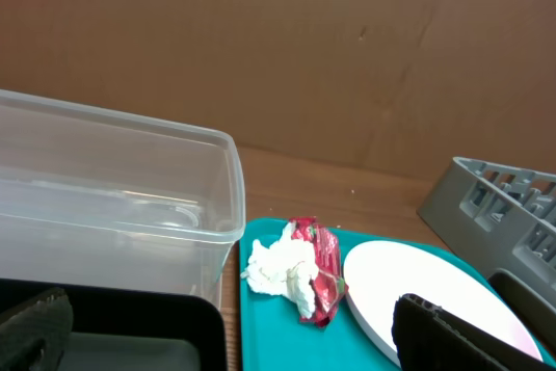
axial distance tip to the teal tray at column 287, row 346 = 124 millimetres.
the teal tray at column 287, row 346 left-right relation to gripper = Right.
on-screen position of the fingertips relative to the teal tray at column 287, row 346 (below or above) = Above.
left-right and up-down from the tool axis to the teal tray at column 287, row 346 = Right: 45 millimetres, down: 171 millimetres.
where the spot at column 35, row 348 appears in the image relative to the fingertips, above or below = Below.
